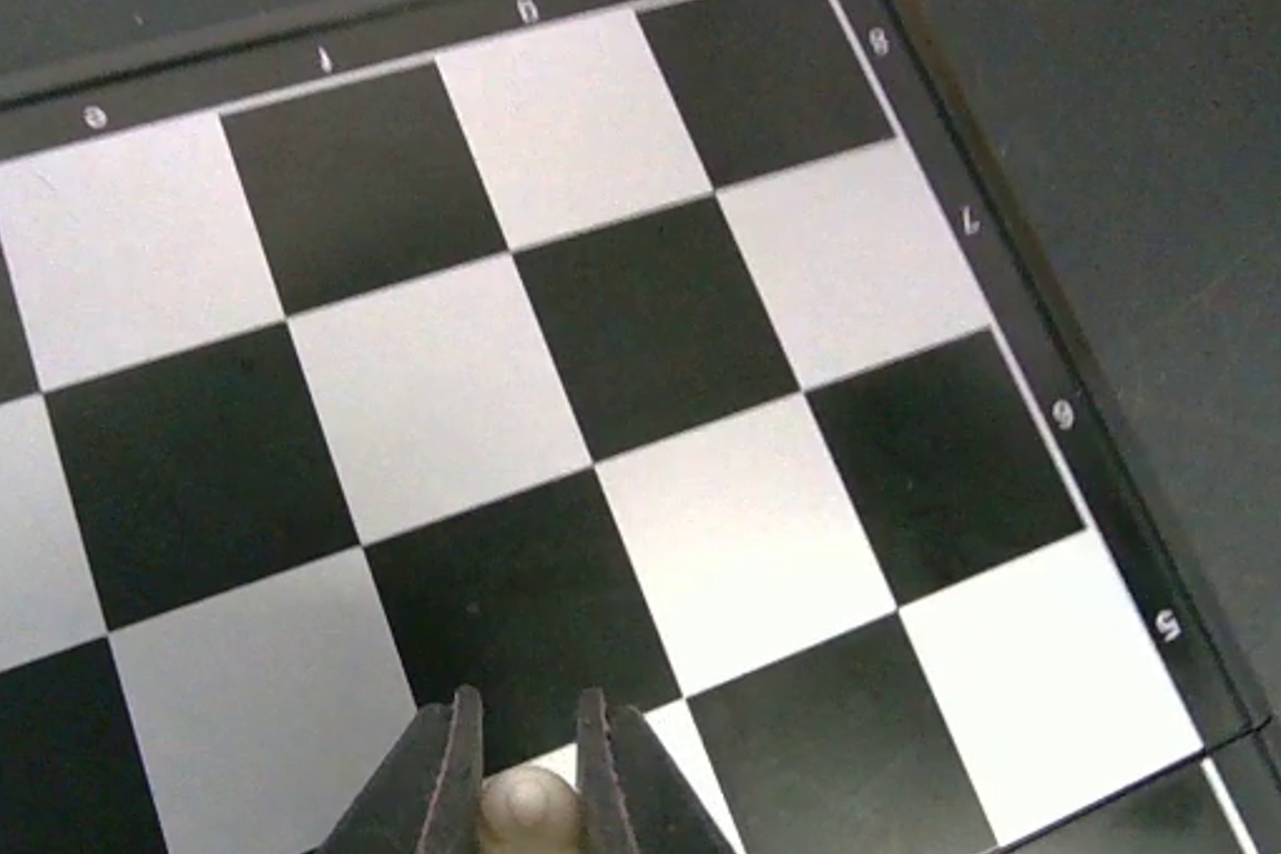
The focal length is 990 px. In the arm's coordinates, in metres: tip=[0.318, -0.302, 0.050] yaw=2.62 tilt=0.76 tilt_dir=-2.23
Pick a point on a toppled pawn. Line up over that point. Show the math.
Toppled pawn: pixel (531, 825)
Spot straight below the gripper: (532, 758)
Offset right in the image: about -0.001 m
Offset up in the image: about -0.005 m
Image right, in the arm's axes = (cos(yaw), sin(yaw)) = (cos(2.62), sin(2.62)) = (-0.867, 0.498)
Image up, in the arm's axes = (-sin(yaw), cos(yaw)) = (-0.498, -0.867)
Move = offset right * image right + offset up * image up = -0.001 * (-0.867, 0.498) + (-0.005) * (-0.498, -0.867) = (0.003, 0.004) m
Target = tip + move = (0.318, -0.302) + (0.003, 0.004) = (0.321, -0.298) m
Distance to move = sqrt(0.003^2 + 0.004^2) = 0.005 m
Lined up before the move (within 0.02 m)? 0.005 < 0.02, so yes
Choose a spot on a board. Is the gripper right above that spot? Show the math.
Board: pixel (553, 325)
Spot straight below the gripper: (532, 758)
Offset right in the image: about 0.004 m
Offset up in the image: about 0.054 m
Image right, in the arm's axes = (cos(yaw), sin(yaw)) = (cos(2.62), sin(2.62)) = (-0.867, 0.498)
Image up, in the arm's axes = (-sin(yaw), cos(yaw)) = (-0.498, -0.867)
Move = offset right * image right + offset up * image up = 0.004 * (-0.867, 0.498) + 0.054 * (-0.498, -0.867) = (-0.030, -0.045) m
Target = tip + move = (0.318, -0.302) + (-0.030, -0.045) = (0.288, -0.347) m
Distance to move = sqrt((-0.030)^2 + (-0.045)^2) = 0.054 m
Lined up (within 0.02 m)? 0.054 >= 0.02, so no
